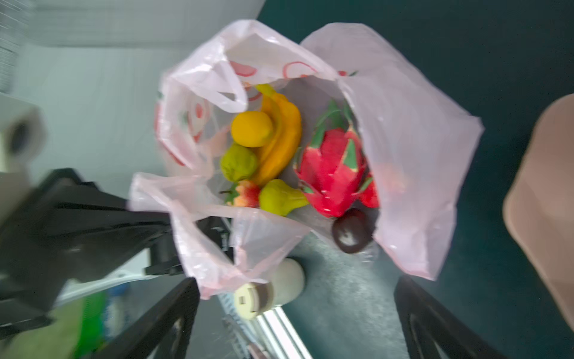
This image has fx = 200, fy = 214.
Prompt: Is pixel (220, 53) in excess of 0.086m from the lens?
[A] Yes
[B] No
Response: [A]

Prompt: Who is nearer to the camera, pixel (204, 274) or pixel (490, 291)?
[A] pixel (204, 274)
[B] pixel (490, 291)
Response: [A]

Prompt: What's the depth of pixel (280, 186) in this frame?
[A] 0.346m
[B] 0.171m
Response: [A]

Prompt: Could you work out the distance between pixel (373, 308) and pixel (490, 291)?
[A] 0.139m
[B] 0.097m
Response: [A]

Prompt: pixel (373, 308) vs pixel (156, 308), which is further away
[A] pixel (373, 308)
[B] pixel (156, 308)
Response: [A]

